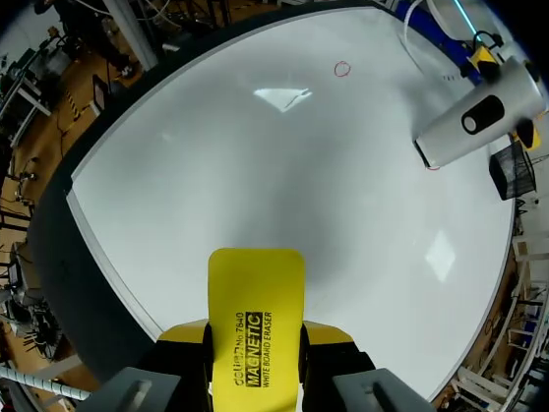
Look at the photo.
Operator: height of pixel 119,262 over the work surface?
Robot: It's 0.0 cm up.
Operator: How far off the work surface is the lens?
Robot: The camera is at 17.3 cm.
